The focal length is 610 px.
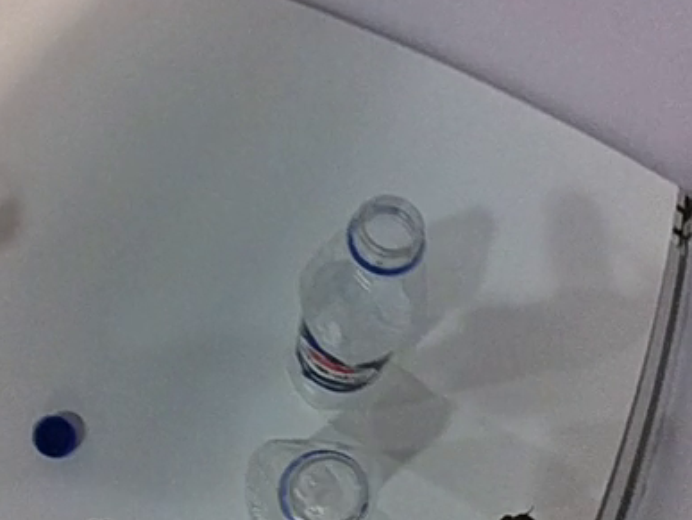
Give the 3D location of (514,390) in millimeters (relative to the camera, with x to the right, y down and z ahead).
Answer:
(129, 99, 448)

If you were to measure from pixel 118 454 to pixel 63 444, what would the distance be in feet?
0.132

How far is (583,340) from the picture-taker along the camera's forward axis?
0.474 m

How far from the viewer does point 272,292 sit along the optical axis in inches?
18.00

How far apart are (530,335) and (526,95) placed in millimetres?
248

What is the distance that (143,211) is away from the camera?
18.60 inches

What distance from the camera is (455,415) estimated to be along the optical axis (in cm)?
43.5

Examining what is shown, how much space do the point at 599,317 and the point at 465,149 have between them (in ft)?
0.621

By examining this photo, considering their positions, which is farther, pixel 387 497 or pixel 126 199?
pixel 126 199

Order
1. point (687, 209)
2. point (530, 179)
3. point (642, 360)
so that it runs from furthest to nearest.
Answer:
point (687, 209), point (530, 179), point (642, 360)

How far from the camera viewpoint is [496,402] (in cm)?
44.3

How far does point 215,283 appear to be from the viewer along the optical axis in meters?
0.455

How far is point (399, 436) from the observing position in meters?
0.423

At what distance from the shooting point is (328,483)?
19.4 centimetres

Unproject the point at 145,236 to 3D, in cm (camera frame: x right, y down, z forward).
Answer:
(-15.7, -1.8, 46.3)

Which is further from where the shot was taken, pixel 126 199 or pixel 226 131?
pixel 226 131

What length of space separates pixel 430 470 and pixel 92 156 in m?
0.374

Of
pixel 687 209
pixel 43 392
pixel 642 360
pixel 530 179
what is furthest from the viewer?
pixel 687 209

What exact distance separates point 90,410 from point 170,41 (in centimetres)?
35.6

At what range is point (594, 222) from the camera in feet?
1.715

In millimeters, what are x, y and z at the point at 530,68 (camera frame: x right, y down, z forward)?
(177, -180, 546)

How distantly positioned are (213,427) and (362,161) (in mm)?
252

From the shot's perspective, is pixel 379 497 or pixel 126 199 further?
pixel 126 199
